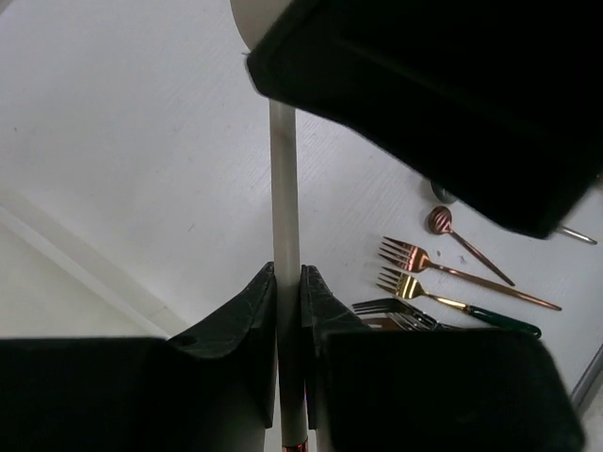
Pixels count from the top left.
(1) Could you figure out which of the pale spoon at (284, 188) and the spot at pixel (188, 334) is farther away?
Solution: the pale spoon at (284, 188)
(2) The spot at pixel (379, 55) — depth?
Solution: 6.8 centimeters
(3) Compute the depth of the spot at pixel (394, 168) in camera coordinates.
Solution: 38.1 centimeters
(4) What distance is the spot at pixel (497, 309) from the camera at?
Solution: 38.5 centimeters
